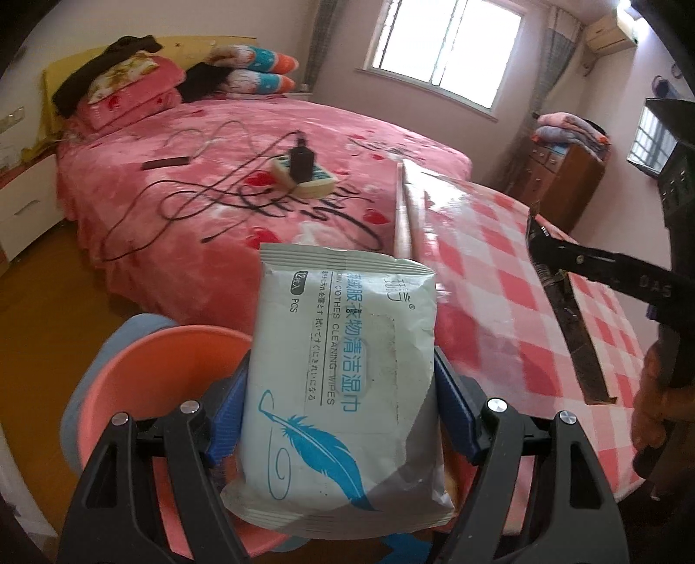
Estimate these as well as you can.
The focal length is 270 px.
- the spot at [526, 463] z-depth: 11.8 cm
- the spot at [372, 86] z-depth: 219.6 cm
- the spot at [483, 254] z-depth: 30.1 cm
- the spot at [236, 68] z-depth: 128.6 cm
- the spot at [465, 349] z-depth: 17.5 cm
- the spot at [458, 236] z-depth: 31.9 cm
